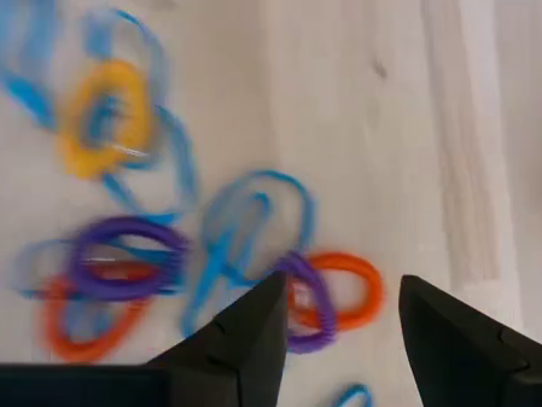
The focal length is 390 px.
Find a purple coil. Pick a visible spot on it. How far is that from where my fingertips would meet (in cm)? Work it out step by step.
Where the fingertips would meet: pixel (341, 290), depth ≈ 11.0 cm
Purple coil: pixel (110, 228), depth ≈ 18.3 cm
Forward = object depth − fingertip depth = 18.3 − 11.0 = 7.3 cm
Right of the fingertips ≈ -10.2 cm
Down from the fingertips ≈ -1.6 cm
Distance = √(forward² + right² + down²) = √(7.3² + (-10.2)² + (-1.6)²) = 12.6 cm
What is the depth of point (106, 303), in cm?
18.6
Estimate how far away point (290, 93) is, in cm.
21.1
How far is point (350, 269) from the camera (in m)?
0.214
